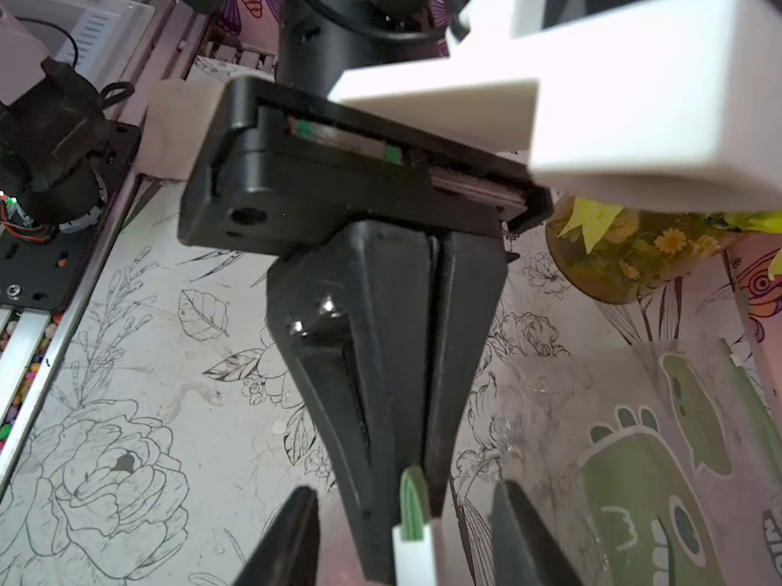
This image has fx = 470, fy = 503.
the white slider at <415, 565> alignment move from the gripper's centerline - right by 0.1cm, then down by 1.2cm
